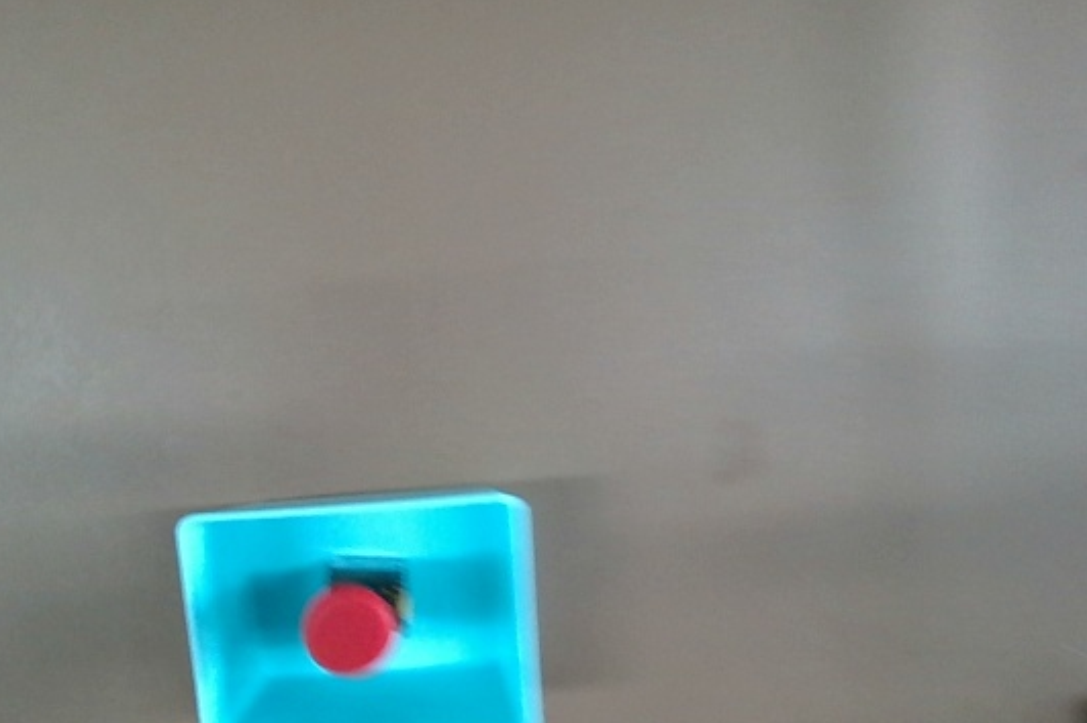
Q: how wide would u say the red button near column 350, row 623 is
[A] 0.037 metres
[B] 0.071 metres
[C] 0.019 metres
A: A
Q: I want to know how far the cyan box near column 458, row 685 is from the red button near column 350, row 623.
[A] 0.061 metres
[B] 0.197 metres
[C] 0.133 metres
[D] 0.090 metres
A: D
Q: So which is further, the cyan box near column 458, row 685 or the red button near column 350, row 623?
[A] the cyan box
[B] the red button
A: A
